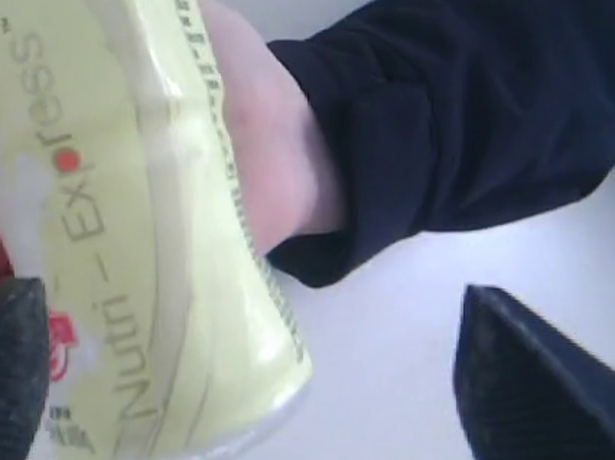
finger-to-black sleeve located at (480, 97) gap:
188 mm.
